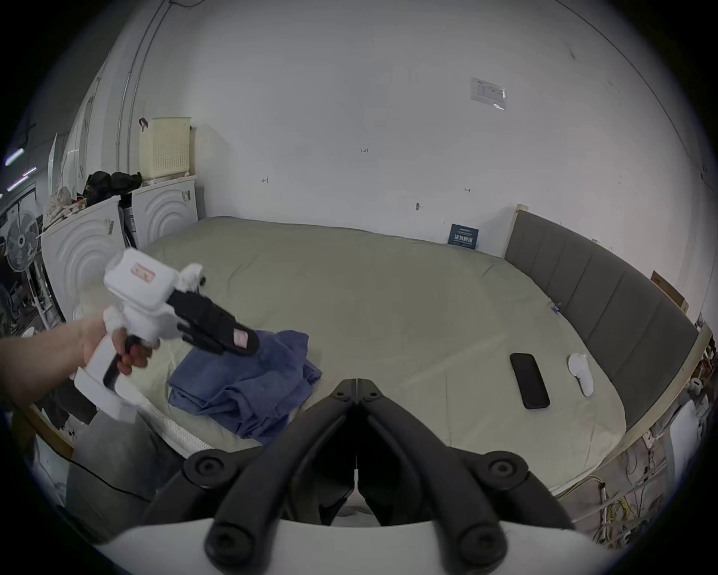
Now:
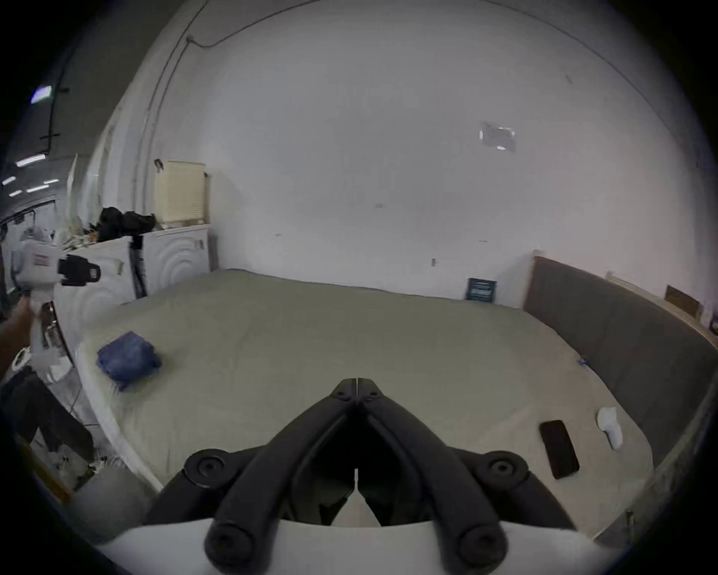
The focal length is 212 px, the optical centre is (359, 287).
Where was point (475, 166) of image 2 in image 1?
[463, 119]
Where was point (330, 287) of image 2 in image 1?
[316, 228]
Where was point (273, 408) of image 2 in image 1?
[262, 325]
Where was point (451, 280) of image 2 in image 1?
[434, 225]
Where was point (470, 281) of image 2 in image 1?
[453, 227]
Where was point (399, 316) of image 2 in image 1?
[381, 253]
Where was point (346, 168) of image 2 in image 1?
[333, 114]
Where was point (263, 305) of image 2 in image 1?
[252, 244]
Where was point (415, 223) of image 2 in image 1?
[400, 168]
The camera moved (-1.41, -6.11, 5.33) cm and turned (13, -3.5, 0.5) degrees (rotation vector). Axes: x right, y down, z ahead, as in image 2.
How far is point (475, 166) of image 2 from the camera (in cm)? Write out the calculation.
Match in image 1: (463, 119)
Lens distortion: too large to triangulate
Estimated depth ≈ 93.4 cm
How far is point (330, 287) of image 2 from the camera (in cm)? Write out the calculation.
Match in image 1: (316, 228)
Lens distortion: small
Without the rotation = (316, 228) rotated by (-13, 3.5, -0.5) degrees = (330, 278)
Disparity in y = 278 - 287 = -9 px, too small to triangulate
Estimated depth ≈ 116.5 cm
